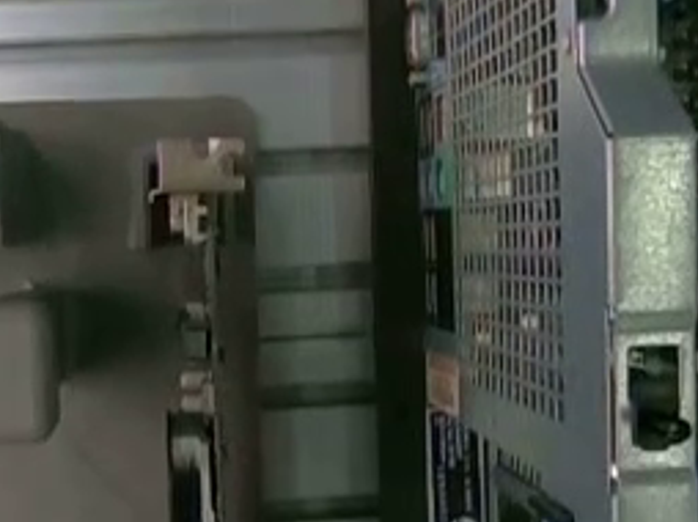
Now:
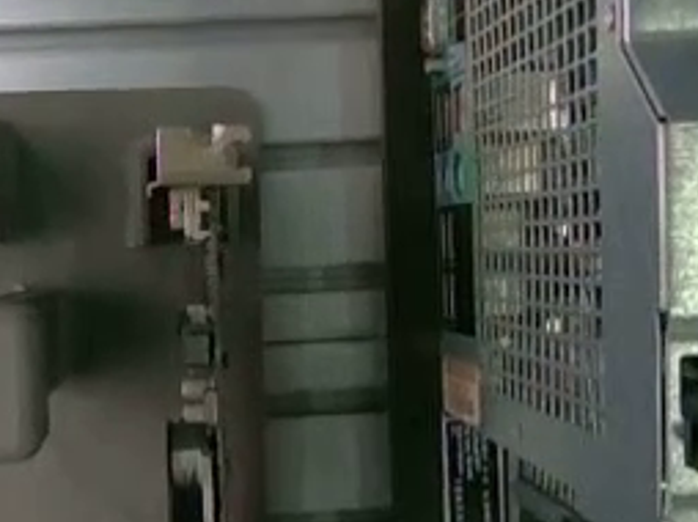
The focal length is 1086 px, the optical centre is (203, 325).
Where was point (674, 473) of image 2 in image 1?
[622, 453]
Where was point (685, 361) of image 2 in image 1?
[632, 352]
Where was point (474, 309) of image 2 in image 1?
[453, 306]
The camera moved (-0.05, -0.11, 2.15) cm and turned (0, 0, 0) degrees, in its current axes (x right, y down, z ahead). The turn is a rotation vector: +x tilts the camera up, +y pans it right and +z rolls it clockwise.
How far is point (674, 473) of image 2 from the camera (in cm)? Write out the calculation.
Match in image 1: (622, 453)
Lens distortion: small
Corrected for the turn = (622, 453) rotated by (0, 0, 0) degrees = (622, 453)
Shift in x = 622 - 674 = -52 px
Pixels from centre = 622 - 203 = 419 px
Depth = (focal length × move right - pixels from centre × move ahead) / shift = (1086 × (-0.05) - 419 × 2.15) / (-52) = (-54.3 - 900.85) / (-52) = -955.15 / (-52) = 18.4 cm
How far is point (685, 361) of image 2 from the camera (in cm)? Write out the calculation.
Match in image 1: (632, 352)
Lens distortion: small
Corrected for the turn = (632, 352) rotated by (0, 0, 0) degrees = (632, 352)
Shift in x = 632 - 685 = -53 px
Pixels from centre = 632 - 203 = 429 px
Depth = (focal length × move right - pixels from centre × move ahead) / shift = (1086 × (-0.05) - 429 × 2.15) / (-53) = (-54.3 - 922.35) / (-53) = -976.65 / (-53) = 18.4 cm
